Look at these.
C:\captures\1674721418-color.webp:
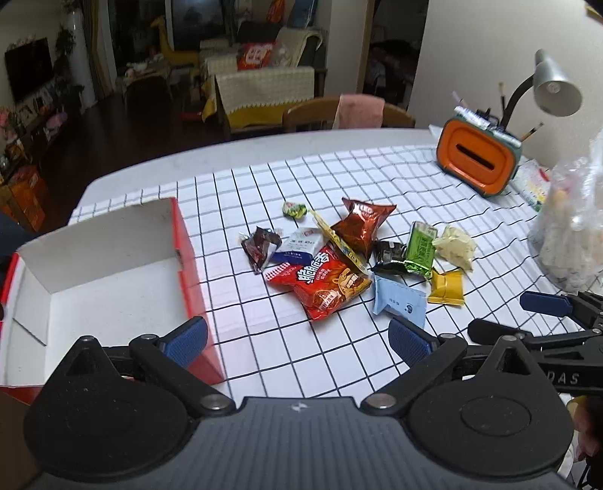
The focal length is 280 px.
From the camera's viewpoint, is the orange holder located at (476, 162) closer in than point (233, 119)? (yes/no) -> yes
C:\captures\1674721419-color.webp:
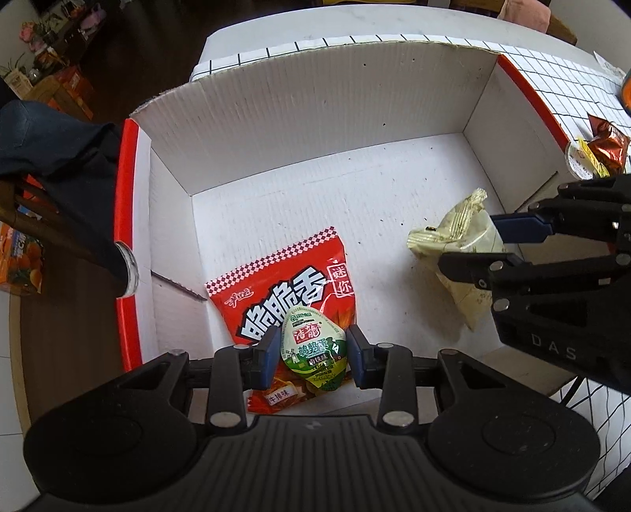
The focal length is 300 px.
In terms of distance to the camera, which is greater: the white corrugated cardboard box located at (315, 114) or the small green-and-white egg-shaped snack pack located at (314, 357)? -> the white corrugated cardboard box
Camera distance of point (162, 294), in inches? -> ~5.8 inches
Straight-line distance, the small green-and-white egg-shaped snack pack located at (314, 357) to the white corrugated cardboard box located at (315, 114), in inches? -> ~6.5 inches
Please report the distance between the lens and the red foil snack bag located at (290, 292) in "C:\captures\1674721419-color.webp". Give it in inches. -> ~7.2 inches
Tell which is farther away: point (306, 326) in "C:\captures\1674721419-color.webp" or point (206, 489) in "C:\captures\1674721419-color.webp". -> point (306, 326) in "C:\captures\1674721419-color.webp"
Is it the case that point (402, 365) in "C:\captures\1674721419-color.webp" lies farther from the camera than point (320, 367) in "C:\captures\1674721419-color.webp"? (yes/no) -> no
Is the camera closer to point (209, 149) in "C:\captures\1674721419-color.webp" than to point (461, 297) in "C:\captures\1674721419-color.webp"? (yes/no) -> no
